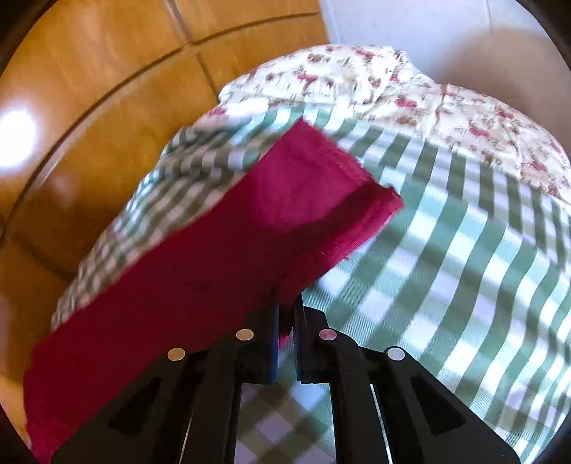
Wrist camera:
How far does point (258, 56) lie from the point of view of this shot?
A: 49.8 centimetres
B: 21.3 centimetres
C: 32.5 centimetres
C
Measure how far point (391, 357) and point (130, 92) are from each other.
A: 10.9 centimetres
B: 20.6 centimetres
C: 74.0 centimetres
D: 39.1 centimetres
D
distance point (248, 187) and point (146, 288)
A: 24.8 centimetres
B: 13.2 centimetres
B
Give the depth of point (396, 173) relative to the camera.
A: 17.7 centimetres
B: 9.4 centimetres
A
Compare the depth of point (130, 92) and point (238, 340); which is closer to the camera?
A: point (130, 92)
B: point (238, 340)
B
